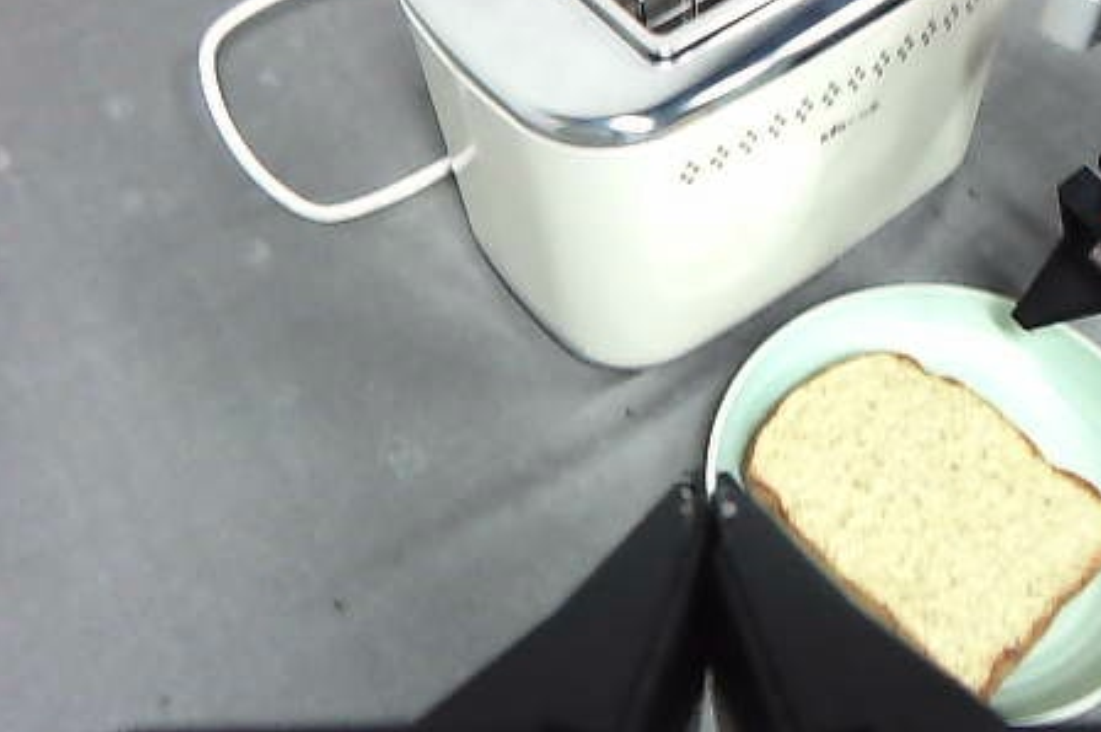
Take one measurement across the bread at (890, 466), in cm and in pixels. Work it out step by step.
Actual size: about 14.0 cm
Edge pixels: (798, 389), (1060, 608)
Size in the image = sqrt((1060 - 798)^2 + (608 - 389)^2) = 341 px
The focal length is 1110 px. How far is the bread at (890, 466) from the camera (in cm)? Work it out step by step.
Depth = focal length * actual size / size in the image = 1110 * 14.0 / 341 = 45.6 cm
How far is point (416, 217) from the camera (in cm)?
59.4
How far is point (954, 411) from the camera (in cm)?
50.2
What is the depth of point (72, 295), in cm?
56.9
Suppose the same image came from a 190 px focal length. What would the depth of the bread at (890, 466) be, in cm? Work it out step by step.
Depth = focal length * actual size / size in the image = 190 * 14.0 / 341 = 7.8 cm
